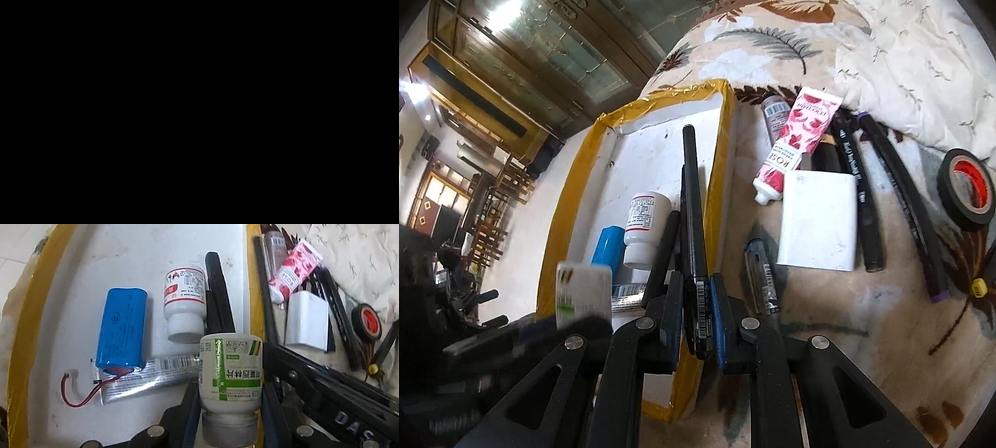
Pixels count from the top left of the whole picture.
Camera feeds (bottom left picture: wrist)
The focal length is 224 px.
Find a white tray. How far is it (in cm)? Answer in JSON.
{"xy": [53, 290], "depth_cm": 14.2}
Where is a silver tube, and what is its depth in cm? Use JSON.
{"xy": [145, 381], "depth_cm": 15.6}
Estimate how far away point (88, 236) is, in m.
0.18
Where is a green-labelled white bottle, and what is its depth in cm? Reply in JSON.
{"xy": [230, 371], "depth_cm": 10.1}
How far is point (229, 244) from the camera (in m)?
0.25
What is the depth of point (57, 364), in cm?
13.9
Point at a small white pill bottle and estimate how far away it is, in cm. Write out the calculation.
Location: (184, 302)
Endpoints: (184, 267), (184, 343)
Span in pixels = 343 - 267 = 76 px
Actual span ≈ 6.1 cm
Depth = focal length * actual span / span in pixels = 224 * 6.1 / 76 = 18.0 cm
